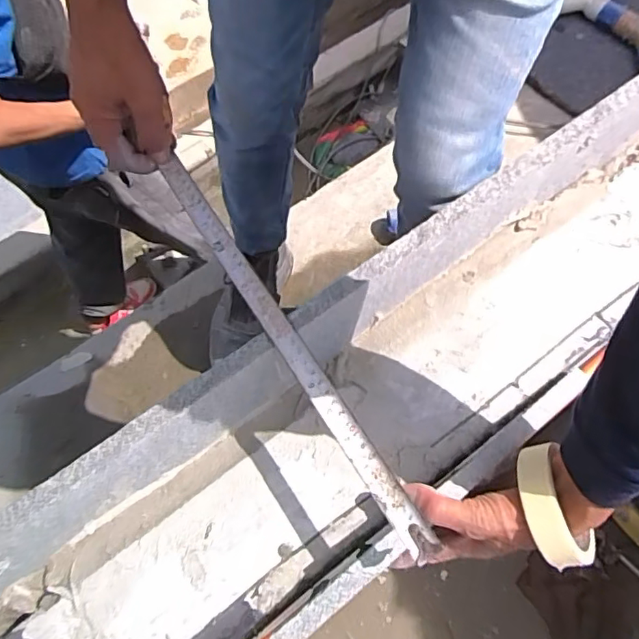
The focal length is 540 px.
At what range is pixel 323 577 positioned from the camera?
1.533 ft

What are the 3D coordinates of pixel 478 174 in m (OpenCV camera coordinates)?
(0.156, -0.143, 0.533)

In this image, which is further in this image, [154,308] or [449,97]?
[154,308]

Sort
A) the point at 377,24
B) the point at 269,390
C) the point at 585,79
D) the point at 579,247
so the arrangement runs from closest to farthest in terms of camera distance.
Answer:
the point at 269,390 → the point at 579,247 → the point at 585,79 → the point at 377,24

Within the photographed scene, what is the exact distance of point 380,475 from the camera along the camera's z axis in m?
0.395

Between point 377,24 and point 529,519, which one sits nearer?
point 529,519

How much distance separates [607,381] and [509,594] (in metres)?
1.390

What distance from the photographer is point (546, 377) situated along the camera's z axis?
0.527 m

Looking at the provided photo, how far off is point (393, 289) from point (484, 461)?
0.566 feet

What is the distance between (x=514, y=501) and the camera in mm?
421

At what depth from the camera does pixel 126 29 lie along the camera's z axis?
1.391 ft

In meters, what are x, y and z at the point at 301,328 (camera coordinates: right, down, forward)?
(-0.015, 0.007, 0.453)

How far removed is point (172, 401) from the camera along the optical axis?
0.430 metres

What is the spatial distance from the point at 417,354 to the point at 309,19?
1.175 ft

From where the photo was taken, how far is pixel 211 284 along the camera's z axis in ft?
3.468

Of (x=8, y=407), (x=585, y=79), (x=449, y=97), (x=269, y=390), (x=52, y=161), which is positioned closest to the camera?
(x=449, y=97)

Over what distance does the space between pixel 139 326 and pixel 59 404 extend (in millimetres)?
198

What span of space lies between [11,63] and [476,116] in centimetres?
85.8

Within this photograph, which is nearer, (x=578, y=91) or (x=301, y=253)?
(x=301, y=253)

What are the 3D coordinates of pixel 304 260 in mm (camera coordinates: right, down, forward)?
(-31, -119, 1087)

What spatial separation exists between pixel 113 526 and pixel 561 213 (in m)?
0.561

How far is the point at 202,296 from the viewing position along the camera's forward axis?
1.056 m

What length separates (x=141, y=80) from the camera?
0.446m
